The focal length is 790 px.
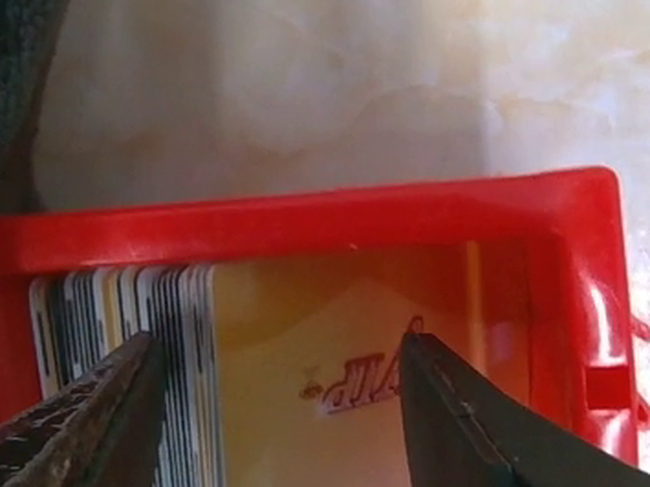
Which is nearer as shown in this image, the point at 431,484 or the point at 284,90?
the point at 431,484

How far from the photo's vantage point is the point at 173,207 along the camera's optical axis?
0.448ft

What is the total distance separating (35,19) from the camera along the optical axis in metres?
0.134

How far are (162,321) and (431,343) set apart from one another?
0.049m

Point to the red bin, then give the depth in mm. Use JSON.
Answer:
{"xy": [553, 204], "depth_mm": 126}

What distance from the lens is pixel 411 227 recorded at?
130 millimetres

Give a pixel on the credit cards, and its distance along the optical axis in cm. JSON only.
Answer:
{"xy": [198, 396], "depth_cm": 14.3}

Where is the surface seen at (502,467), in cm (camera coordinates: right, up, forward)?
(1.9, -2.4, 8.4)

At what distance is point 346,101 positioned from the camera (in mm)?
208

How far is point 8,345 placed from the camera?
149 millimetres

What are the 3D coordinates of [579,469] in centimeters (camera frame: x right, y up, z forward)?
(2.7, -2.4, 8.4)

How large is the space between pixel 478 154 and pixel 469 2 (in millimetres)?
38

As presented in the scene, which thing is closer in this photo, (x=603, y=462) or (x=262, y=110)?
(x=603, y=462)

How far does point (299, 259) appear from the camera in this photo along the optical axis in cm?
14.6

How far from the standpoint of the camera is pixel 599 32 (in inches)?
7.75

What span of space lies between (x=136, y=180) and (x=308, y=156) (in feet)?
0.163

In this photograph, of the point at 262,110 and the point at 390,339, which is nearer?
the point at 390,339

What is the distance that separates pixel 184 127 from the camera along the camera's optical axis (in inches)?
8.54

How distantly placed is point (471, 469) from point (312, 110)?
0.136m
